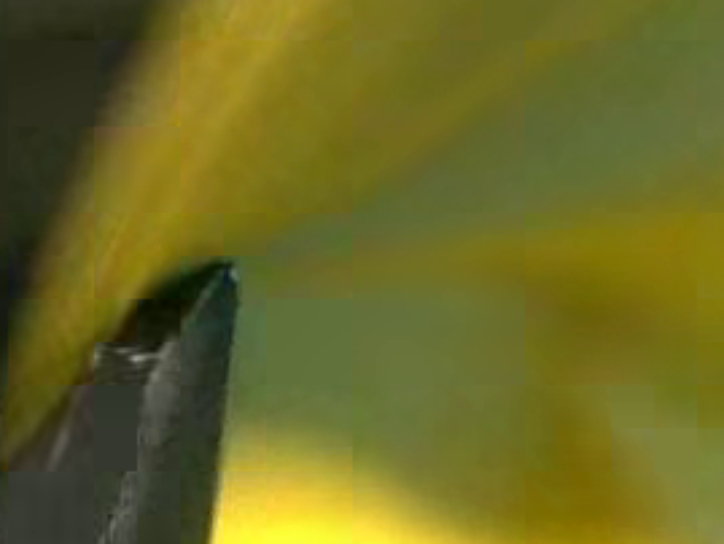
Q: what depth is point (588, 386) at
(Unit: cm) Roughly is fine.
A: About 12 cm
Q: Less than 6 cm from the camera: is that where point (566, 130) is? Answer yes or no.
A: No
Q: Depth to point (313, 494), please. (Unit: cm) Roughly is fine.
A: About 12 cm
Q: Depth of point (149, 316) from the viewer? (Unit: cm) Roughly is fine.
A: About 9 cm
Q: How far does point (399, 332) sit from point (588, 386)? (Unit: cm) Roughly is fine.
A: About 3 cm
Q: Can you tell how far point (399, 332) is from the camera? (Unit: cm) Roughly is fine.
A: About 11 cm
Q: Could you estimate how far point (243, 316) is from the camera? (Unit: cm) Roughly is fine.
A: About 10 cm
